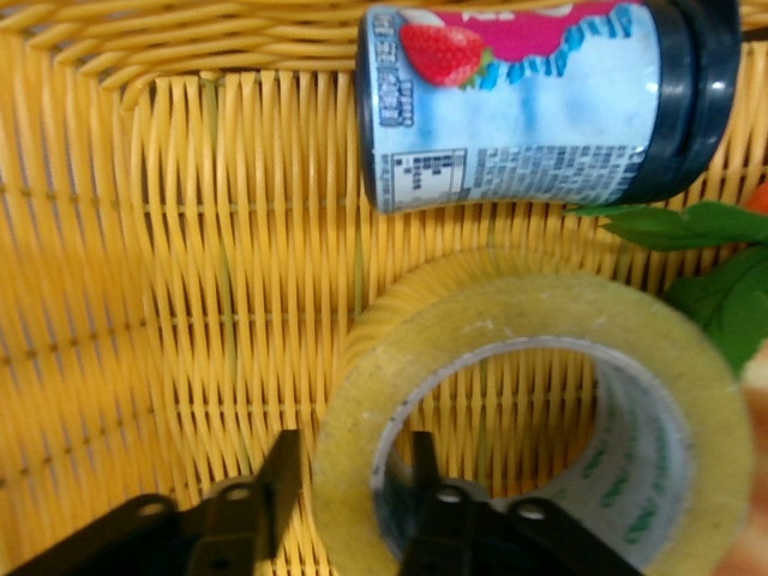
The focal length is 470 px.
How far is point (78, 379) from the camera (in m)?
0.140
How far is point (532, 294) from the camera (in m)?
0.107
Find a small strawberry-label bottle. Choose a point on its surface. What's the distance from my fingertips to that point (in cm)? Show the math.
Where the fingertips would meet: pixel (356, 458), depth ≈ 16.4 cm
Small strawberry-label bottle: pixel (574, 102), depth ≈ 9.7 cm
Ahead = object depth − fingertip depth = 9.7 − 16.4 = -6.7 cm
Right of the fingertips ≈ 5.0 cm
Down from the fingertips ≈ -9.9 cm
Total distance = √(ahead² + right² + down²) = √((-6.7)² + 5.0² + (-9.9)²) = 13.0 cm
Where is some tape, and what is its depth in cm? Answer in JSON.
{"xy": [657, 485], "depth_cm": 13.4}
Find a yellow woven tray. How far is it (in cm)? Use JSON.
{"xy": [196, 249], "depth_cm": 15.4}
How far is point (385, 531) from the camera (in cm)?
12.5
